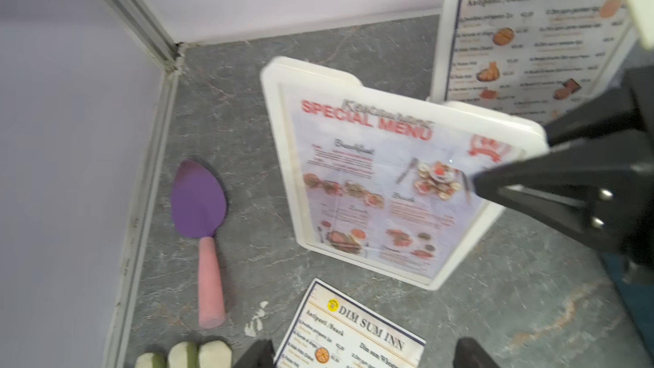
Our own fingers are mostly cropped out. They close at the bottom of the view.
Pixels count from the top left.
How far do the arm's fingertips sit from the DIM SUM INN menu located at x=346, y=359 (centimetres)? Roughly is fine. 24
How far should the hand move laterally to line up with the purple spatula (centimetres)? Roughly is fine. 22 left
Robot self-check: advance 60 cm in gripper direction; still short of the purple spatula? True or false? False
